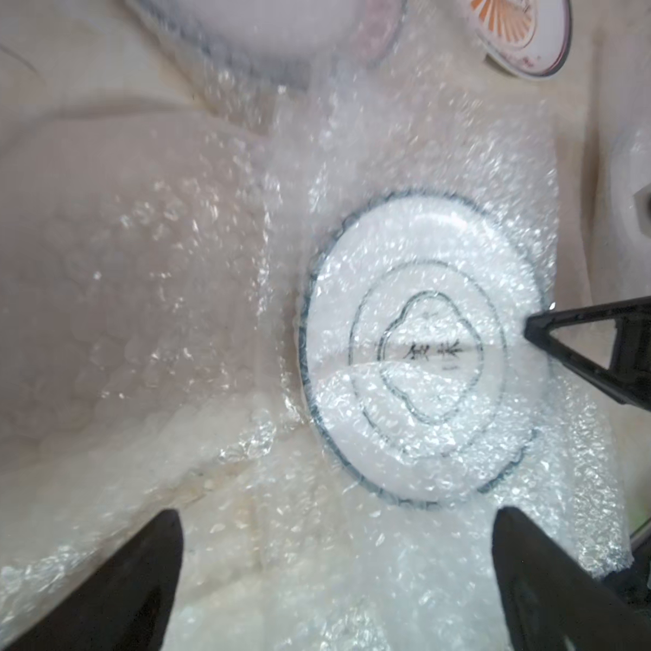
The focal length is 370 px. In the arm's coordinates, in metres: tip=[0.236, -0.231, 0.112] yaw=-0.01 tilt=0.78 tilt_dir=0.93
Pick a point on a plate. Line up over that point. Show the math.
Plate: at (423, 371)
Spot straight below the gripper: (231, 454)
Offset right in the image ≈ 0.119 m
Offset up in the image ≈ 0.038 m
Image right, in the arm's axes = (cos(yaw), sin(yaw)) = (cos(-0.01), sin(-0.01)) = (1.000, -0.010)
Image up, in the arm's axes = (-sin(yaw), cos(yaw)) = (0.010, 1.000)
Move = offset right * image right + offset up * image up = 0.119 * (1.000, -0.010) + 0.038 * (0.010, 1.000) = (0.119, 0.037) m
Target = tip + move = (0.236, -0.231) + (0.119, 0.037) = (0.355, -0.194) m
Length of the move = sqrt(0.119^2 + 0.037^2) = 0.125 m
Lined up to begin with (within 0.02 m)? 0.125 >= 0.02, so no
